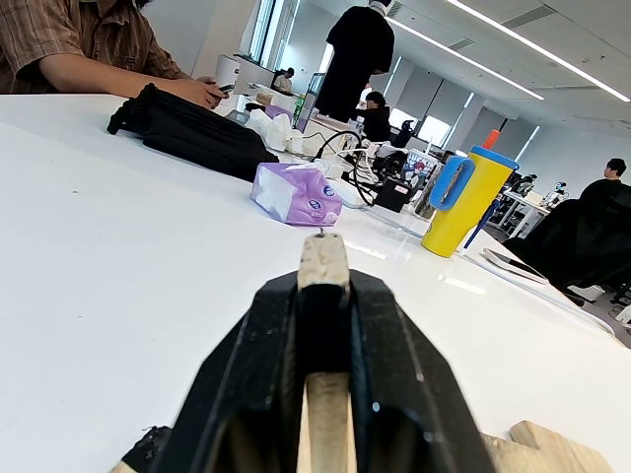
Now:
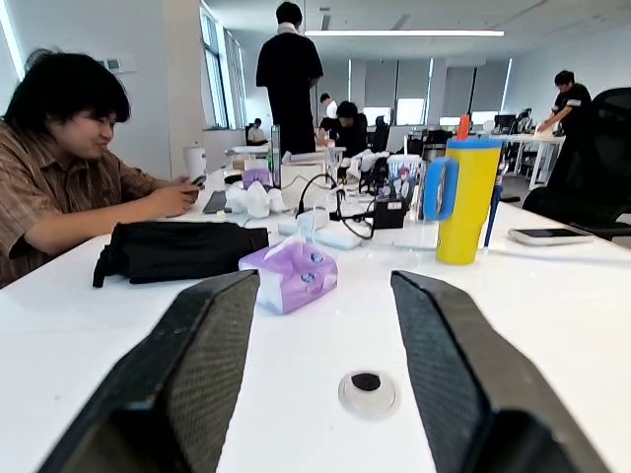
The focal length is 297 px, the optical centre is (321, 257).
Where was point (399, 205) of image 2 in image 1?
[405, 191]
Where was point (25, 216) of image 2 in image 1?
[49, 42]
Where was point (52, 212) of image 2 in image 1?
[77, 51]
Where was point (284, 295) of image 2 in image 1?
[291, 206]
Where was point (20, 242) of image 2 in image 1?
[33, 66]
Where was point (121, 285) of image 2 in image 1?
[134, 141]
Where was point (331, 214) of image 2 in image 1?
[344, 173]
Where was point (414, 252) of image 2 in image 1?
[403, 232]
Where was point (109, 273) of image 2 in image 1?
[125, 127]
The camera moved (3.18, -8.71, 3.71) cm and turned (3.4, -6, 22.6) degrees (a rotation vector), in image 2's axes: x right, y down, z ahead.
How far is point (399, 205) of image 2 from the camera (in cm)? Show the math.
In image 1: (405, 191)
Lens distortion: small
Corrected for the turn = (405, 191) rotated by (-3.4, 6, -22.6) degrees = (408, 174)
Shift in y = 174 - 205 = -31 px
Pixels from centre = 174 - 257 = -83 px
Depth = (focal length * move down - pixels from centre * move ahead) / shift = (297 * (-8.71) - (-83) * 3.71) / (-31) = (-2586.87 - (-307.93)) / (-31) = -2278.94 / (-31) = 73.5 cm
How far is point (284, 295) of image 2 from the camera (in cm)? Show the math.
In image 1: (291, 206)
Lens distortion: small
Corrected for the turn = (291, 206) rotated by (-3.4, 6, -22.6) degrees = (308, 233)
Shift in y = 233 - 295 = -62 px
Pixels from centre = 233 - 257 = -24 px
Depth = (focal length * move down - pixels from centre * move ahead) / shift = (297 * (-8.71) - (-24) * 3.71) / (-62) = (-2586.87 - (-89.04)) / (-62) = -2497.83 / (-62) = 40.3 cm
